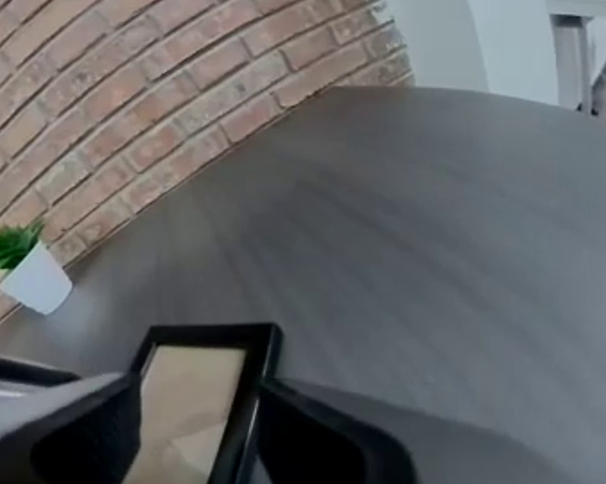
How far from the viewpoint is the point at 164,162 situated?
44.8cm

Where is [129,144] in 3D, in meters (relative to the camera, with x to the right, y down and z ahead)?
(-0.299, -0.184, 0.403)

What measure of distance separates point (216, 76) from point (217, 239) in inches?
13.27

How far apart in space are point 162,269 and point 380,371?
0.25m

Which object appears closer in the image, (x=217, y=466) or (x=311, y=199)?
(x=217, y=466)

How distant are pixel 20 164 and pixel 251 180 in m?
0.43

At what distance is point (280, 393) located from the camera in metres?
0.08

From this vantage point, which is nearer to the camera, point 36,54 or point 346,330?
point 346,330

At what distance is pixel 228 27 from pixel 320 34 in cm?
18.6

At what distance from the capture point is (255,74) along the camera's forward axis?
46.4cm

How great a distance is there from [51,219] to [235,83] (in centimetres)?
45.2

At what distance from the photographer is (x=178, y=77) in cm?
39.9

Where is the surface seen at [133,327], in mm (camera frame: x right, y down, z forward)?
(-161, 86, 222)

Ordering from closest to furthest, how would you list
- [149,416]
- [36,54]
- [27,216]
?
[149,416] → [36,54] → [27,216]

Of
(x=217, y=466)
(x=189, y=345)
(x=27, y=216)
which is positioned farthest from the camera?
(x=27, y=216)

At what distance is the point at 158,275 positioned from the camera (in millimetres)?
274

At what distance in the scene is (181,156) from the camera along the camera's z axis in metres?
0.46

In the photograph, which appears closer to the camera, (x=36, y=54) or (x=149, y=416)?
(x=149, y=416)

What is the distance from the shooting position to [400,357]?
0.456 ft

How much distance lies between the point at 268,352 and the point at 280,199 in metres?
0.18

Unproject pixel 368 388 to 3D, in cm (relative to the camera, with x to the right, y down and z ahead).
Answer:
(3.6, 7.1, 13.2)

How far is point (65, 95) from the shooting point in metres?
0.31

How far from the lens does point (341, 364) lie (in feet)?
0.48
